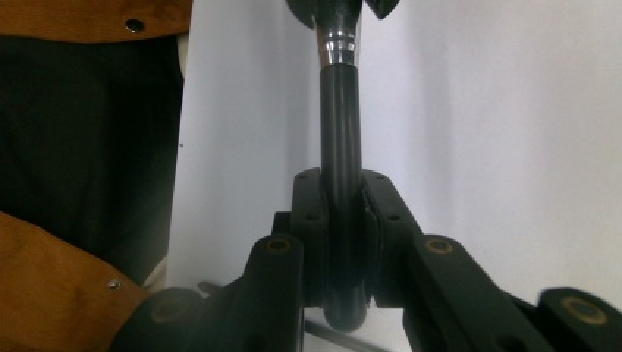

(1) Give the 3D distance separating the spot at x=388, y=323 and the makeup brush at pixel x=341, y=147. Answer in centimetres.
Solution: 12.7cm
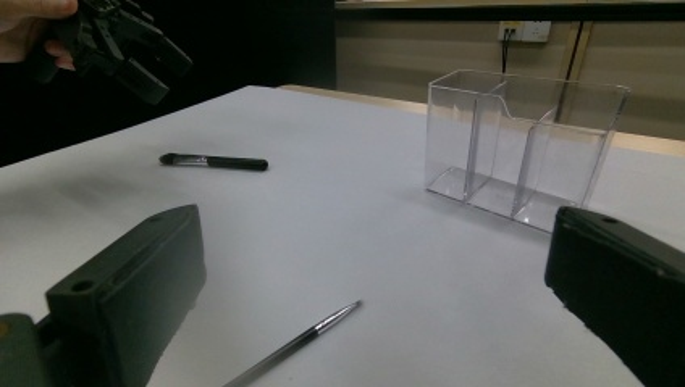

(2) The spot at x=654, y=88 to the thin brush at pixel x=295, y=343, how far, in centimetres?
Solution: 152.6cm
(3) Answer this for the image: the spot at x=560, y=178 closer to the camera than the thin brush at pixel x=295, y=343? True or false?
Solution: false
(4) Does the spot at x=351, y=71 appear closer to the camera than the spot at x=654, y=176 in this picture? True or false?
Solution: false
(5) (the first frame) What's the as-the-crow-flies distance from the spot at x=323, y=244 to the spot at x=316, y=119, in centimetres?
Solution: 11.8cm
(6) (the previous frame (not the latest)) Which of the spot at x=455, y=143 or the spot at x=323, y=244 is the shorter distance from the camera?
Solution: the spot at x=323, y=244
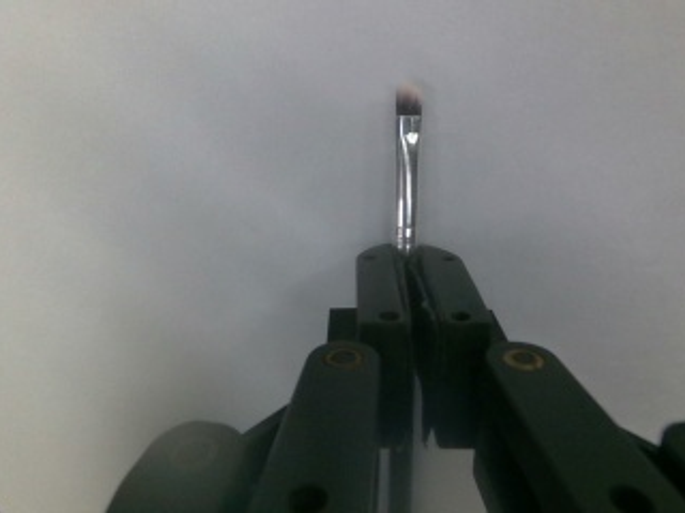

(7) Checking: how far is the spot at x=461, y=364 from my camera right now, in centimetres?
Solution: 7.4cm
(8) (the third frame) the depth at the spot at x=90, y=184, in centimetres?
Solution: 11.4cm
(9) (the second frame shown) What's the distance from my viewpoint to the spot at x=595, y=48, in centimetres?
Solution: 121.6cm
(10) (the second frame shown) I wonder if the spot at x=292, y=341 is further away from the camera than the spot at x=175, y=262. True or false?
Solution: true
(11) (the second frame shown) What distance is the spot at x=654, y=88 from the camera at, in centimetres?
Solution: 117.6cm
